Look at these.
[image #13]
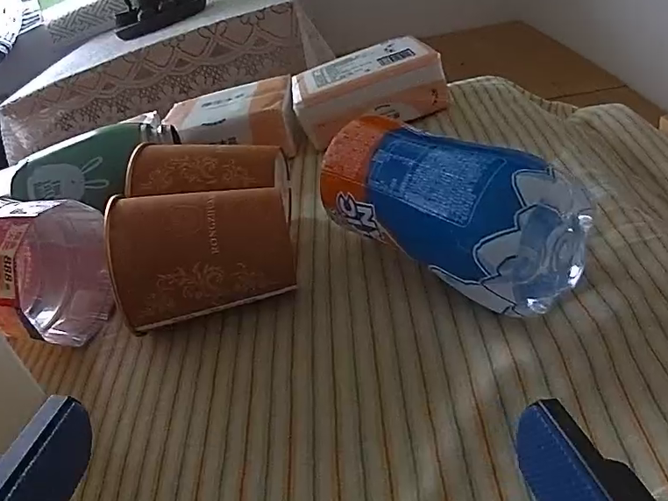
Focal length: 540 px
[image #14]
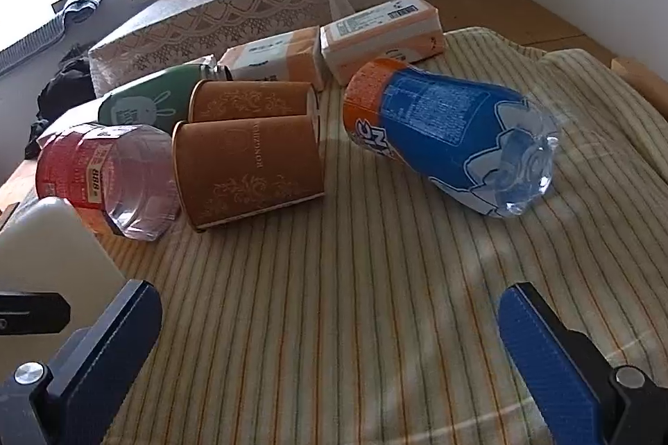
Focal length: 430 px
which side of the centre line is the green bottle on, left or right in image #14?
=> left
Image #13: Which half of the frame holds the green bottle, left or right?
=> left
